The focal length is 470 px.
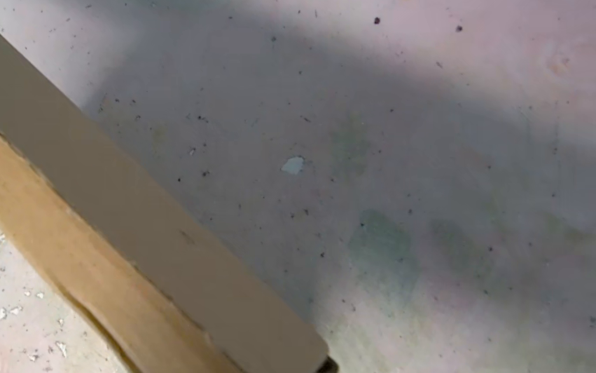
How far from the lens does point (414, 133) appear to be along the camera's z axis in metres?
0.279

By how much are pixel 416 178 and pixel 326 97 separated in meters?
0.062

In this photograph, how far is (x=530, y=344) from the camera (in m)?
0.256

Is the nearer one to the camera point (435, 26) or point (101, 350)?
point (101, 350)

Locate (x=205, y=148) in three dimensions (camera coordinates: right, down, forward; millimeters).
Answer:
(-56, -21, 284)

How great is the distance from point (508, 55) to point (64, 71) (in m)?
0.261

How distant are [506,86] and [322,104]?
8.8 cm

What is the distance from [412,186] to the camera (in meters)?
0.273

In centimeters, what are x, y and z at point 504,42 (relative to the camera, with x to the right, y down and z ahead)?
(9.9, -6.9, 28.6)

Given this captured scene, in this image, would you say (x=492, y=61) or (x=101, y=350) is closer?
(x=101, y=350)

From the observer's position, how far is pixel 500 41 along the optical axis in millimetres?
286

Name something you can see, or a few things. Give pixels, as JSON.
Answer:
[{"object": "box", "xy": [94, 214]}]

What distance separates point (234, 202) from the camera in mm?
276

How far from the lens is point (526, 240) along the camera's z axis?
26.5cm

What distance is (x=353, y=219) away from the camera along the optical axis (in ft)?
0.890

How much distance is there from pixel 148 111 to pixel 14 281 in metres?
0.138

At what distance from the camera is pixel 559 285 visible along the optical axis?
261mm
